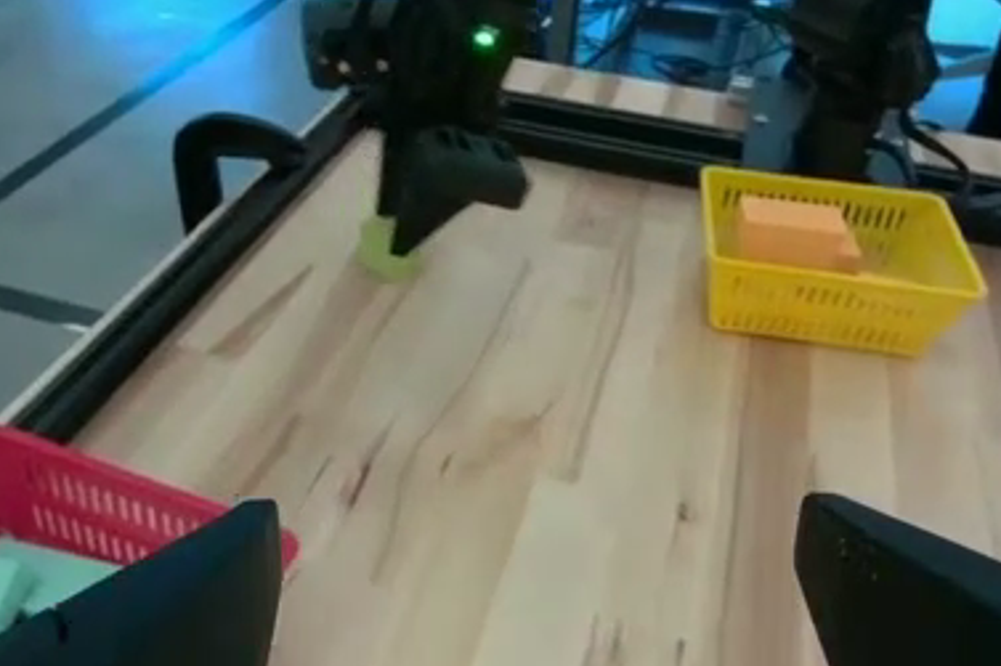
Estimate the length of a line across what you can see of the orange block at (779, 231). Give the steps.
True size ≈ 6.7 cm
Opposite edges: (739, 227), (852, 241)
Apparent size = √((852 − 739)² + (241 − 227)²) = 114 px
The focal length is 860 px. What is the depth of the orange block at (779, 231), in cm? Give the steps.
Depth = focal length × true size ÷ apparent size = 860 × 6.7 ÷ 114 = 50.5 cm
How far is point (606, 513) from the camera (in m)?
0.412
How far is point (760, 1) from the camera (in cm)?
271.2
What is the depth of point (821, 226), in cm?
50.6
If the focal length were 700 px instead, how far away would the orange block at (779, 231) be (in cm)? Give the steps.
Depth = focal length × true size ÷ apparent size = 700 × 6.7 ÷ 114 = 41.1 cm
